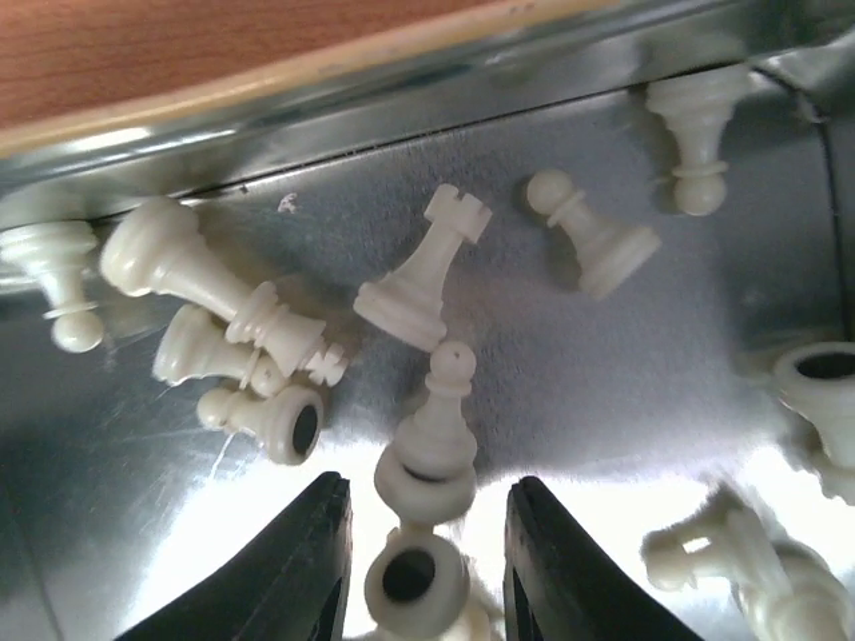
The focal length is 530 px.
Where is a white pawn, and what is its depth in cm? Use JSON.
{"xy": [612, 247], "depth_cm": 9.3}
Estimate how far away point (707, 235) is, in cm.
9.8
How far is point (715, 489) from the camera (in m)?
0.106
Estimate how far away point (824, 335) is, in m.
0.099
